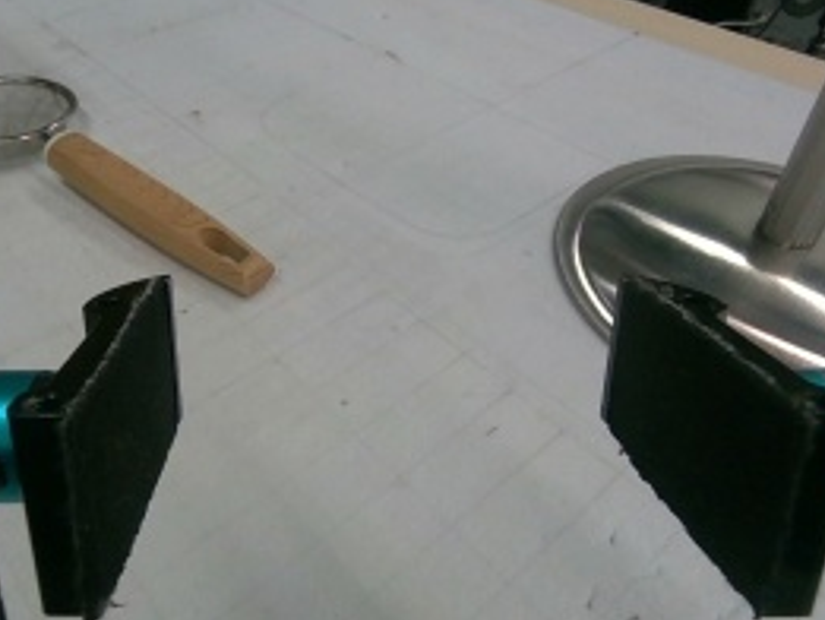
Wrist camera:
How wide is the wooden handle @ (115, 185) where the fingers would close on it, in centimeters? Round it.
Roughly 2 centimeters.
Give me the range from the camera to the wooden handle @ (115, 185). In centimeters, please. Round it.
27 centimeters.
